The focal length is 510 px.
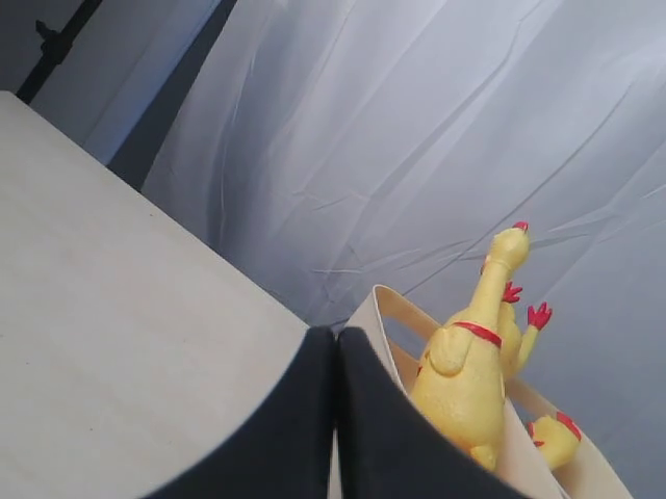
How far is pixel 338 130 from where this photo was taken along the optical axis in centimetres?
80.8

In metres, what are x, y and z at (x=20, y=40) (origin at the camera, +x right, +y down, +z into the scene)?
(-0.600, -0.360, 0.998)

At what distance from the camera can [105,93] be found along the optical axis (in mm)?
1037

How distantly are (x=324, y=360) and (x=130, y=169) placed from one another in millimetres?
996

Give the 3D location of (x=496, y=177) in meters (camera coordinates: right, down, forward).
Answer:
(0.249, -0.074, 0.773)

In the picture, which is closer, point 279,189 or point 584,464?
point 584,464

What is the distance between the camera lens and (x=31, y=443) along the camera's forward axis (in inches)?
12.51

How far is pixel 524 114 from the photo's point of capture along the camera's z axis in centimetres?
75.1

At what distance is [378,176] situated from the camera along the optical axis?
2.636 feet

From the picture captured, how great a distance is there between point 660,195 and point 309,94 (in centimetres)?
55.0

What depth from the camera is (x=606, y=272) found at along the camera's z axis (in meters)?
0.797

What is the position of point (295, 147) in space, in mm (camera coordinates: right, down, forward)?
(-60, -130, 838)

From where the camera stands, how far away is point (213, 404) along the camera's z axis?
455 millimetres

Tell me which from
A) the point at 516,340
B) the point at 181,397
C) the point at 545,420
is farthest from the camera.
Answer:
the point at 545,420

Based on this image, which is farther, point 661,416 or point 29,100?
point 661,416

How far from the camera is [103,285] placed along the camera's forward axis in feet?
1.588

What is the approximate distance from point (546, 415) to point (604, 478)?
88 millimetres

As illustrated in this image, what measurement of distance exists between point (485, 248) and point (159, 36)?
72.3cm

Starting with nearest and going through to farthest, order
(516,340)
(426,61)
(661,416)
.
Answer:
(516,340)
(426,61)
(661,416)

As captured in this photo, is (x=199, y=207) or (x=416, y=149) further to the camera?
(x=199, y=207)

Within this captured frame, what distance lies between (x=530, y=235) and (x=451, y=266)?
0.419 ft

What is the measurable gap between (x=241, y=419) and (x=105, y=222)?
26.9cm

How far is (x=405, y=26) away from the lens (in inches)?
29.68
